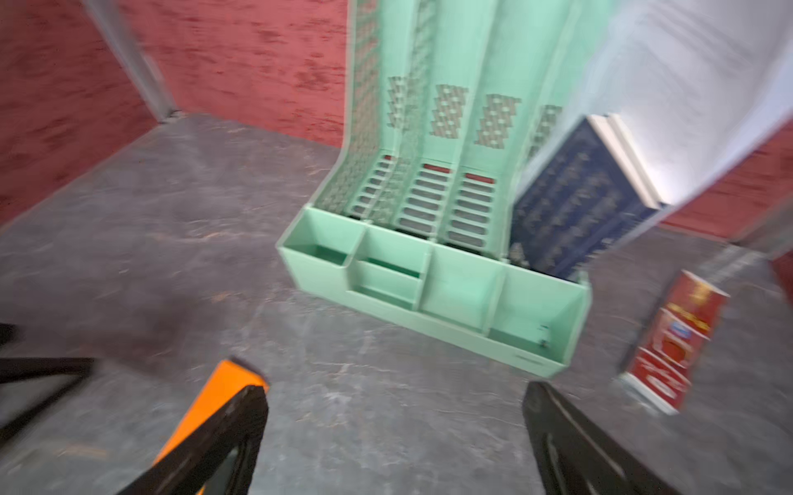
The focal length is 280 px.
To reach the white sheets near [686, 85], the hand has to go right.
The up/down move of the end effector in its own frame that lines it up with the white sheets near [686, 85] is 9.4 cm up.
Along where the gripper points, the separation between its tips and the white sheets near [686, 85] is 18.7 cm.
